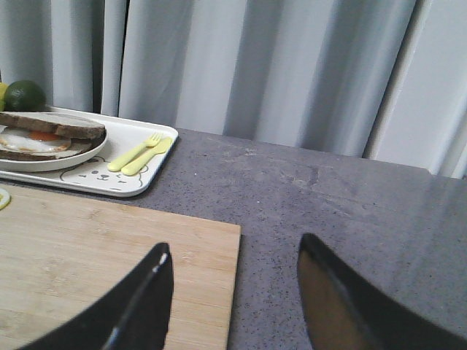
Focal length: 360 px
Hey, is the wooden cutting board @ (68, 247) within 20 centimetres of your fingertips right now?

No

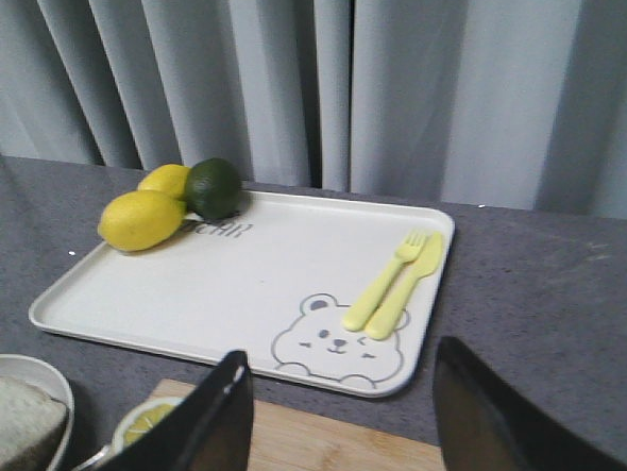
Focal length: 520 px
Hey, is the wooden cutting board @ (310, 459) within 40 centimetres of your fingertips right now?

Yes

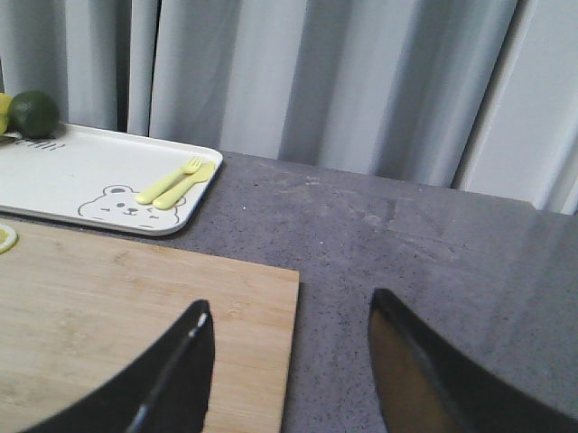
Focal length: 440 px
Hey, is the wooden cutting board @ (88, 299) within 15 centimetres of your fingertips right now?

No

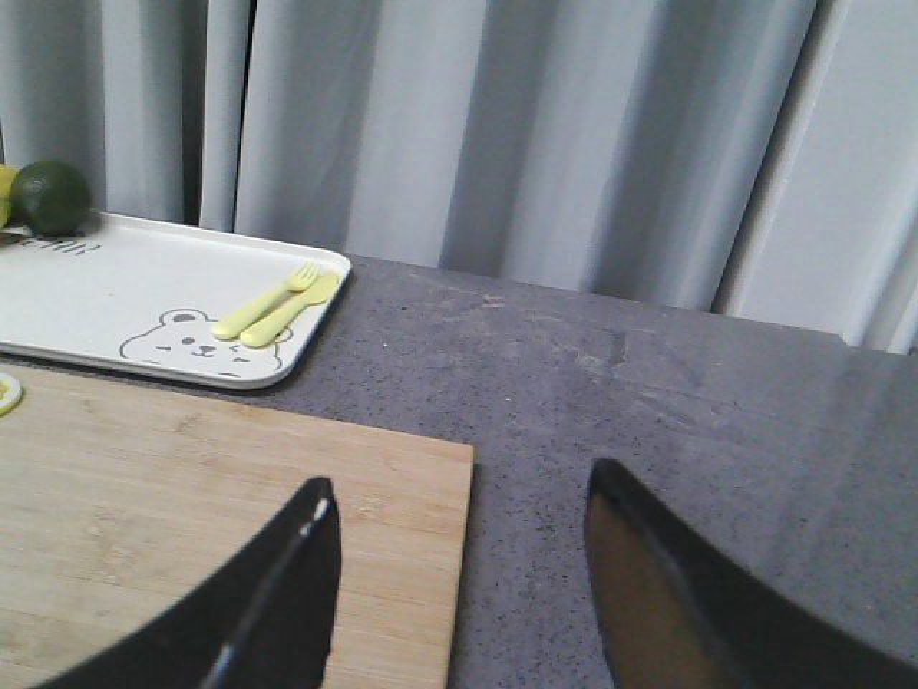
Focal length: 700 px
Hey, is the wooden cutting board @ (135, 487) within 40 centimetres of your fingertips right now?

Yes

